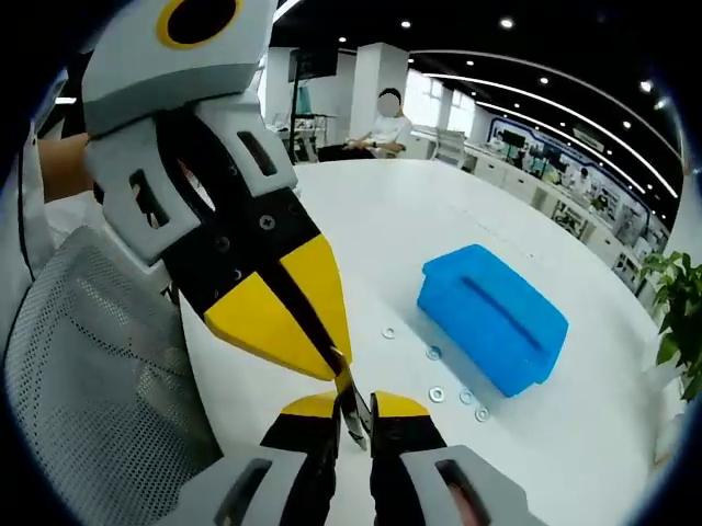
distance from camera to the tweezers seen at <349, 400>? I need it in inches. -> Approx. 3.6 inches.
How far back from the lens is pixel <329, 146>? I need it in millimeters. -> Approx. 1988 millimeters.
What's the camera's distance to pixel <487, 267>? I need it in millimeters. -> Approx. 270 millimeters.
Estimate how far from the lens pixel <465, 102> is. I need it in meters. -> Approx. 4.190 meters.
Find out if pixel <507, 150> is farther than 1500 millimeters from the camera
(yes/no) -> Yes.
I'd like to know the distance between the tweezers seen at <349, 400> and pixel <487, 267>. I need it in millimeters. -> Approx. 261 millimeters.
